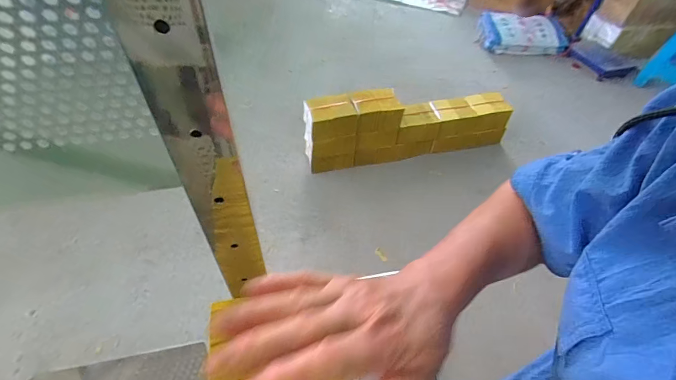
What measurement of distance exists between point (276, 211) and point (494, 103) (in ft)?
4.28

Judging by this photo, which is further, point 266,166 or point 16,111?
point 266,166

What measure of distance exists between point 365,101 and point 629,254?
138.4cm

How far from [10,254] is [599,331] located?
1.83 meters

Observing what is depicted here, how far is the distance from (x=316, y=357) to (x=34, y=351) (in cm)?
143.6

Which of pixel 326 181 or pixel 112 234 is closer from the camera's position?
pixel 112 234

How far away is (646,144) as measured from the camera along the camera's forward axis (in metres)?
0.25

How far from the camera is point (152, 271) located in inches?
51.53

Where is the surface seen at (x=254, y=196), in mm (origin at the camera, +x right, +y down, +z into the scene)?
(-381, 30, 1562)

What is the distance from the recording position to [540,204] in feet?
1.11

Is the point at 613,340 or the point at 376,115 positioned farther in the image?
the point at 376,115

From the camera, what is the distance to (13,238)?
1.37 m

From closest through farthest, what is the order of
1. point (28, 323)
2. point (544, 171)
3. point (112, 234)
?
point (544, 171), point (28, 323), point (112, 234)

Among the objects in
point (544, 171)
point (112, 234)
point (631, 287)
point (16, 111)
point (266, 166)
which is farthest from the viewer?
point (266, 166)

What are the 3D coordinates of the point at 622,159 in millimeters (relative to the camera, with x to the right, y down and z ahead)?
(219, -24, 265)

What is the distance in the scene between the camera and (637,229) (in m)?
0.24

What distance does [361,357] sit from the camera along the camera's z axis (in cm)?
19.1

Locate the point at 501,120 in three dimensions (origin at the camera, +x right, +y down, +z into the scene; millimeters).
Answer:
(890, -379, 1868)

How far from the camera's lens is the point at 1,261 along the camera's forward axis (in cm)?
132.1

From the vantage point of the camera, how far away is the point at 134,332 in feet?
3.90

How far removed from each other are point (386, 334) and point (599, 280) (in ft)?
0.57

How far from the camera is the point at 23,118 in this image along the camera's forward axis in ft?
1.40

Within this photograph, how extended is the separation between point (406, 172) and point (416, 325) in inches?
63.83
